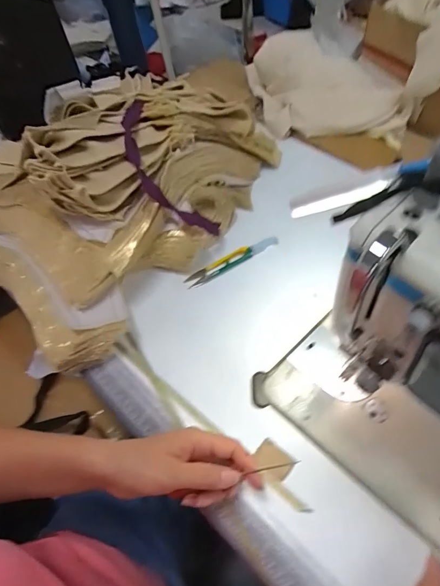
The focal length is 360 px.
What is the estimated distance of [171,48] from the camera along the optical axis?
3.304ft

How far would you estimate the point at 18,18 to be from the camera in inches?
25.48

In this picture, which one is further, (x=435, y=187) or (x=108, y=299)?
(x=108, y=299)

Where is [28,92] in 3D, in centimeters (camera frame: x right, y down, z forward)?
(-33.9, -35.7, 73.6)

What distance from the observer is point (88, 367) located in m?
0.44

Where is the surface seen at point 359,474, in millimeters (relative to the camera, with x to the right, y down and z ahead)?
(138, 181, 327)

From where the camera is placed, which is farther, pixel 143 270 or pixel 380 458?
pixel 143 270

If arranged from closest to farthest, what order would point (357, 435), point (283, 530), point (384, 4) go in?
point (283, 530) < point (357, 435) < point (384, 4)

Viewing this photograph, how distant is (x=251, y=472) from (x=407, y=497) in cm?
15.2

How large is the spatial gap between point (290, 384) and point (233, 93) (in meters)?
0.65

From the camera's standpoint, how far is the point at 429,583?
246 mm

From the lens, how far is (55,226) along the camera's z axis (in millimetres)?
491

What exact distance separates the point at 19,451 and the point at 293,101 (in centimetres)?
70.5

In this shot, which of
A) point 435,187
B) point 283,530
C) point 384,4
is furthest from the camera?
point 384,4

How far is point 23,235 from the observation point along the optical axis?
522 mm

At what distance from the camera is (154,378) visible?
41.4 centimetres

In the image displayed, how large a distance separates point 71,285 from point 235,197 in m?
0.28

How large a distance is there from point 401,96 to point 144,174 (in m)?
0.50

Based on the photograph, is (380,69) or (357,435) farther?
(380,69)

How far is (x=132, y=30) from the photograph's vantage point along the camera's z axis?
2.870 ft

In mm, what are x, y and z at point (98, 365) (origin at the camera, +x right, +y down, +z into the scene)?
(-140, 89, 435)

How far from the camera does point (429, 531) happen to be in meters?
0.28

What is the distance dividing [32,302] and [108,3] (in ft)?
2.25
